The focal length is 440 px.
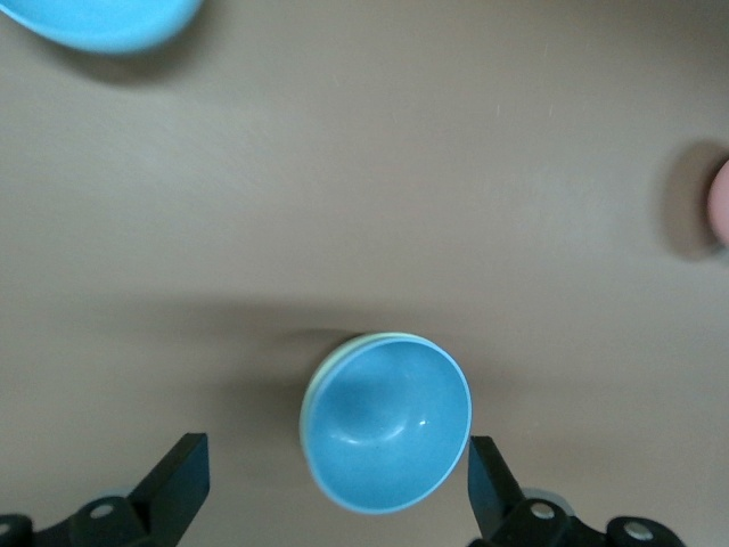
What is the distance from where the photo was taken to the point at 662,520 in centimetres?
50.9

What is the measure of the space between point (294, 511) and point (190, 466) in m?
0.281

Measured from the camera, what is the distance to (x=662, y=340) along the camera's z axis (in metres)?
0.473

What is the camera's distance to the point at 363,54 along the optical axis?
1.135 feet

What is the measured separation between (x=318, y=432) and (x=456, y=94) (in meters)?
0.302

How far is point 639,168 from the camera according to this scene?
43.4cm

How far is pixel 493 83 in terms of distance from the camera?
0.379 meters

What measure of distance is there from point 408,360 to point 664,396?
325 millimetres

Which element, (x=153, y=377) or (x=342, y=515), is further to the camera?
(x=342, y=515)

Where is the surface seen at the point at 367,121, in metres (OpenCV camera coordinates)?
(-0.001, -0.126, 0.354)

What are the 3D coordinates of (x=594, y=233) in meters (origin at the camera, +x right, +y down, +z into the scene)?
(0.220, -0.044, 0.429)

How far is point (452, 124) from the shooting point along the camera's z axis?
374 millimetres

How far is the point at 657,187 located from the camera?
44.4 cm

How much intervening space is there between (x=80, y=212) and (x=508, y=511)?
322 millimetres

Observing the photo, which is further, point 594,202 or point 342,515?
point 594,202

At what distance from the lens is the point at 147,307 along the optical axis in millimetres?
324

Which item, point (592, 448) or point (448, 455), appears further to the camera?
point (592, 448)

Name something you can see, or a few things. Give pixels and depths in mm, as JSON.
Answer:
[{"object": "green bowl", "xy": [309, 401], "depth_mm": 330}]
